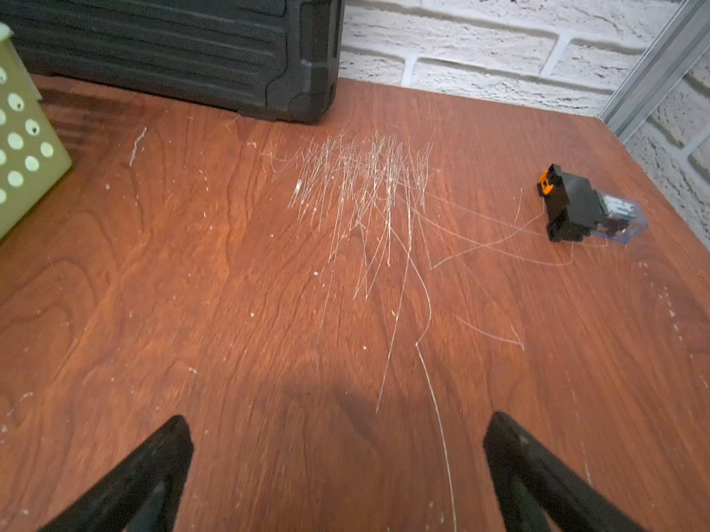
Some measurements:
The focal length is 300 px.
The estimated depth of the spot at pixel (x=283, y=433) from the camera is 13.8 cm.
The spot at pixel (x=324, y=49) lies at roughly 23.7 cm from the camera.
From the spot at pixel (x=135, y=364) to the spot at pixel (x=283, y=433) it is 8.2 cm.
In this image, the depth of the spot at pixel (x=9, y=160) is roughly 16.7 cm.
The camera's distance to the spot at pixel (x=100, y=271) is greater than its distance to the spot at pixel (x=435, y=516) by 4.3 cm.
